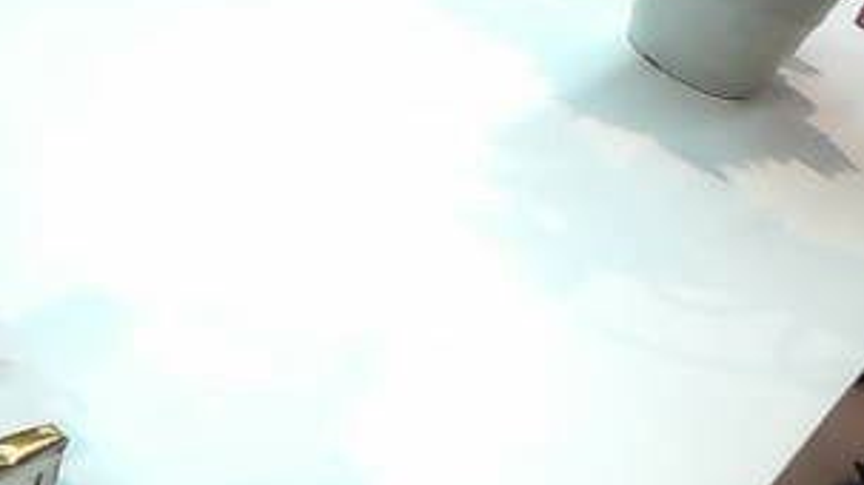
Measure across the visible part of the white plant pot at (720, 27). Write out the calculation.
Physical size: about 13.4 cm
Opposite edges: (628, 29), (811, 29)
Size in pixels = 811 - 628 = 183 px
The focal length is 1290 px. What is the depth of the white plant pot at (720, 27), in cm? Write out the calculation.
Depth = focal length * physical size / size in pixels = 1290 * 13.4 / 183 = 94.5 cm
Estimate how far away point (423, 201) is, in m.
0.727
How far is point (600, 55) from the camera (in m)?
0.983
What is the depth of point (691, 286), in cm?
76.0
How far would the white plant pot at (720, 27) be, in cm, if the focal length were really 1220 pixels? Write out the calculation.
Depth = focal length * physical size / size in pixels = 1220 * 13.4 / 183 = 89.3 cm
